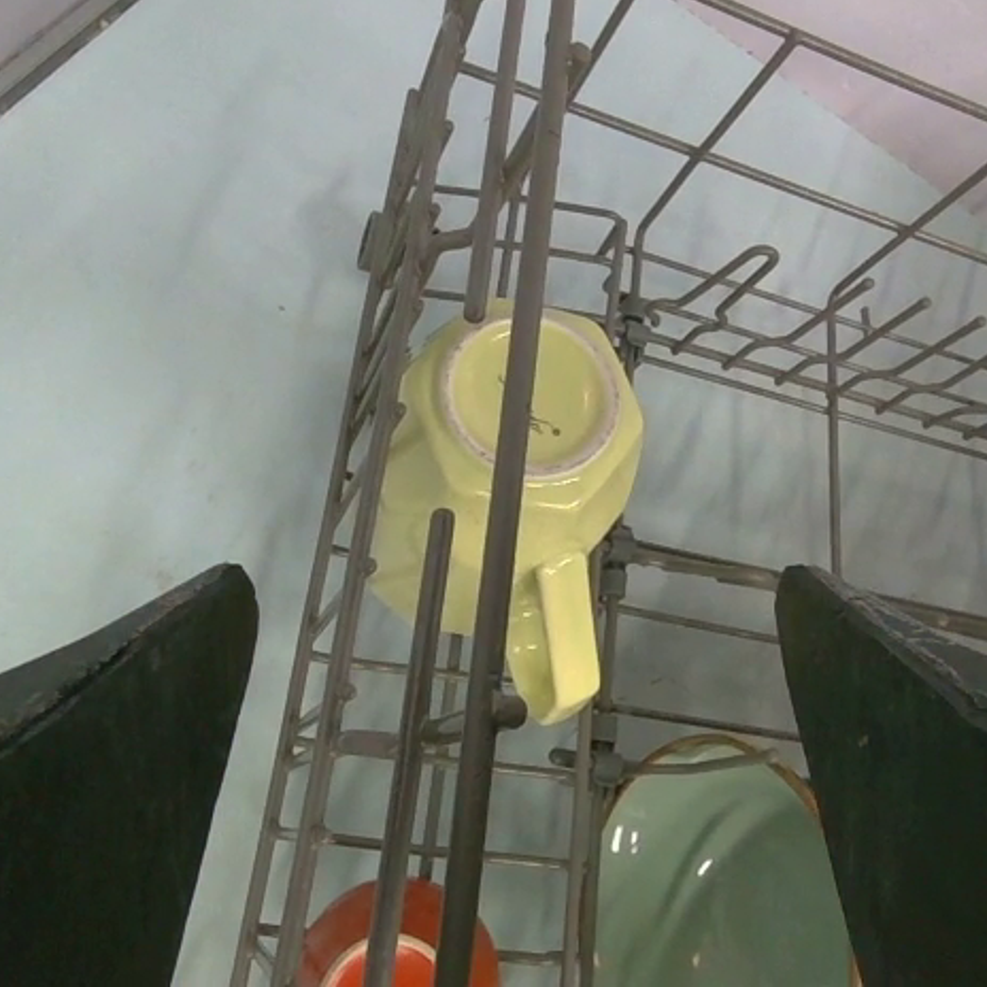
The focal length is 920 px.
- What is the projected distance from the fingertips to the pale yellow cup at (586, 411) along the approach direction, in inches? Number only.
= 3.1
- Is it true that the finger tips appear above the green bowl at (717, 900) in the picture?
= yes
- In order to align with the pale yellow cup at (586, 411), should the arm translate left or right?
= right
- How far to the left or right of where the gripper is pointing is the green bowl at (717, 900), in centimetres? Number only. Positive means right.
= 6.8
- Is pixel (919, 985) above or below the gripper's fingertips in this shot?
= below
